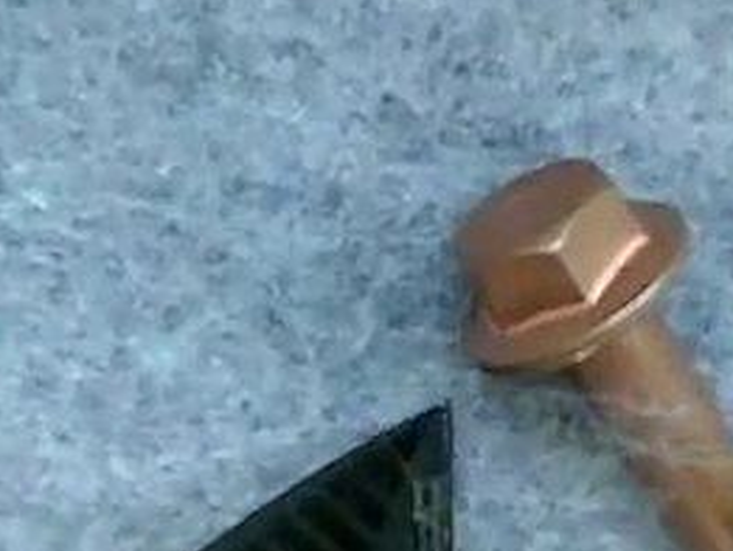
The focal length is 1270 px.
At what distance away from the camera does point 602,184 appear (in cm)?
9.9

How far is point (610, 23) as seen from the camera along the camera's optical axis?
0.101 m

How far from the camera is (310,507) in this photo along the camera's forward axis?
0.358ft

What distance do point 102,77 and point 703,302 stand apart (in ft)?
0.178

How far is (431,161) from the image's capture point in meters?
0.107

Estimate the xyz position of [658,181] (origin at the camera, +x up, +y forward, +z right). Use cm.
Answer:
(0.8, 10.6, 2.5)

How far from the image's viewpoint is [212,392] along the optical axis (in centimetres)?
11.6

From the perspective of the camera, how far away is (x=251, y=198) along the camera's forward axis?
0.109 m

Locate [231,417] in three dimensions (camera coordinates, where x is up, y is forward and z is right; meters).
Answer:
(-0.013, 0.117, -0.012)

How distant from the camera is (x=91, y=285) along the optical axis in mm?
113

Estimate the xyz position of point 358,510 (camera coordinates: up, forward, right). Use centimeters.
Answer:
(-2.0, 11.0, -0.1)

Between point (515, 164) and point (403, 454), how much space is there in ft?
0.092

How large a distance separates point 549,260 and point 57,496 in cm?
5.3

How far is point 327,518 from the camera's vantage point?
108 millimetres

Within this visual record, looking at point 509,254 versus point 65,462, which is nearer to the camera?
point 509,254

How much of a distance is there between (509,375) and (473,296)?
1.1 cm

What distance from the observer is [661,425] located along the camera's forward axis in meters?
0.110

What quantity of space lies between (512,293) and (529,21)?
2.2 centimetres

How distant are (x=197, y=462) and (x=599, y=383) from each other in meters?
0.038
